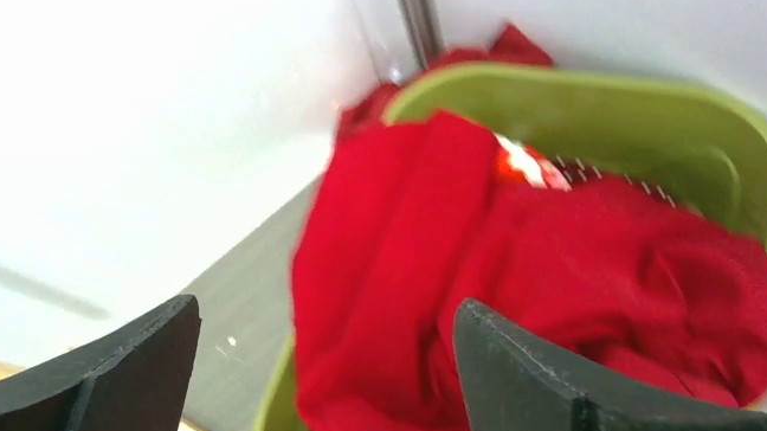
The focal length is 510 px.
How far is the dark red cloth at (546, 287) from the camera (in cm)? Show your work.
Real size ≈ 29.4 cm
Endpoints: (296, 369), (723, 230)
Apparent size = sqrt((723 - 296)^2 + (369 - 230)^2) = 449 px
Depth = focal length * real size / apparent size = 510 * 29.4 / 449 = 33.4 cm
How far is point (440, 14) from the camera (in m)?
0.567
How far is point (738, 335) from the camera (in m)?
0.278
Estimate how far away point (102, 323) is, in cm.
64.7
